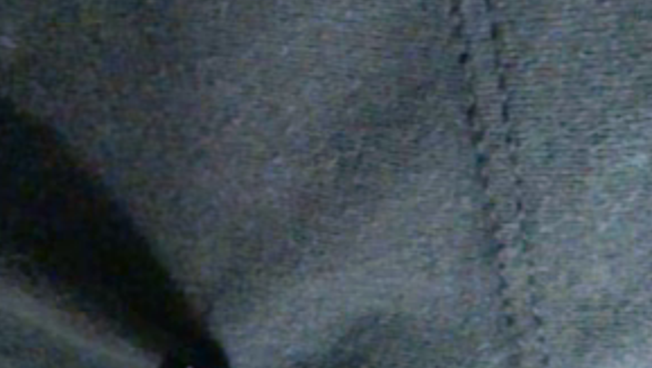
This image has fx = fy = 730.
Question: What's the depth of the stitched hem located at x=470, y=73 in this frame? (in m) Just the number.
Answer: 0.08

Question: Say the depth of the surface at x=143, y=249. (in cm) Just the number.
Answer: 9

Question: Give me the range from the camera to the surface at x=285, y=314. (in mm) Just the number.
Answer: 94

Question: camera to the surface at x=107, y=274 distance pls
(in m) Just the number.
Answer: 0.09

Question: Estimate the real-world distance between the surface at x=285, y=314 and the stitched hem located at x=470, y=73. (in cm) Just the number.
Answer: 4

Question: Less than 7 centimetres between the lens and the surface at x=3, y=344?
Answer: no

